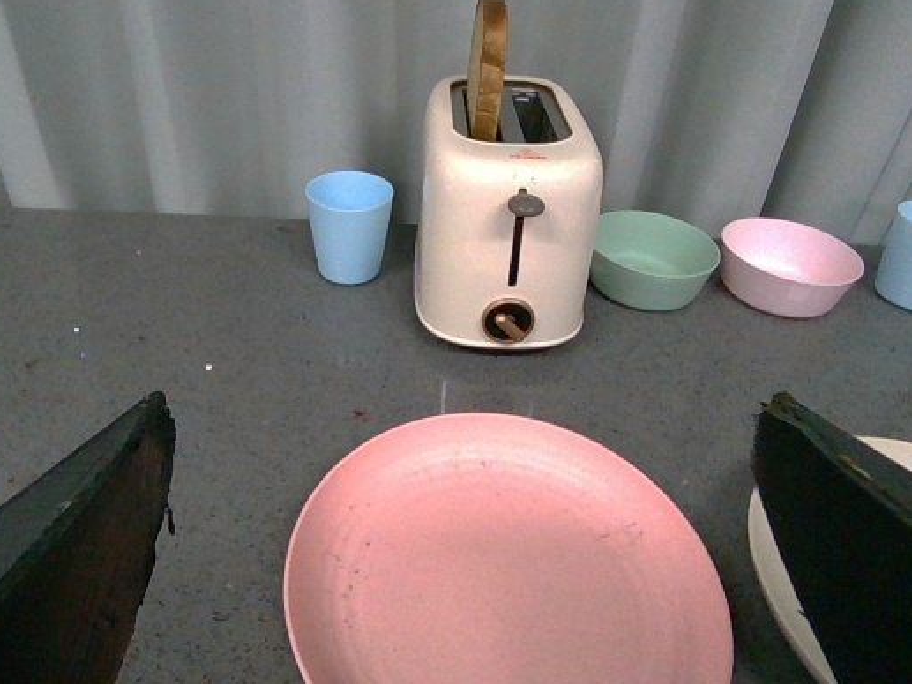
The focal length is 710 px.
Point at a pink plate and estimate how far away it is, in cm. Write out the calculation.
Pixel: (505, 557)
Edges: (288, 548), (704, 548)
Apparent size = 704 - 288 = 416 px
True size ≈ 23.0 cm
Distance = focal length · true size / apparent size = 710 · 23.0 / 416 = 39.3 cm
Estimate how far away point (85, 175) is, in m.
0.763
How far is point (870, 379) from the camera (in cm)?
55.9
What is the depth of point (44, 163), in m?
0.726
